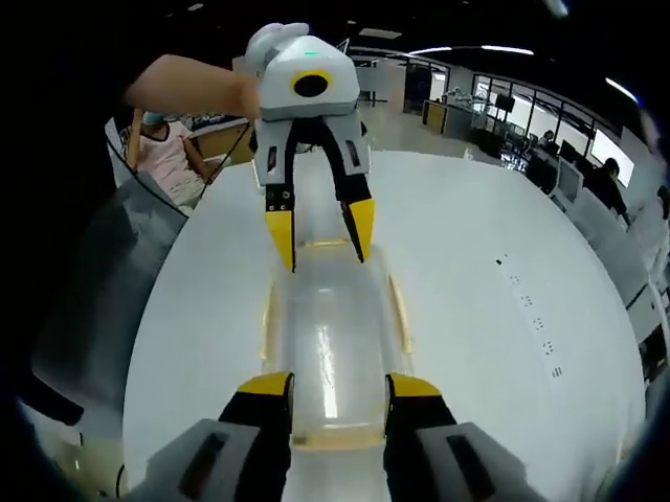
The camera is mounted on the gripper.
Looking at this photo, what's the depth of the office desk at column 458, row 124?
3449 mm
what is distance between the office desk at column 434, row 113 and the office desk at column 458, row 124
612 mm
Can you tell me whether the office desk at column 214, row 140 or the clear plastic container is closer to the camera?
the clear plastic container
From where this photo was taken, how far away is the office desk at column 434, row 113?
3682 mm
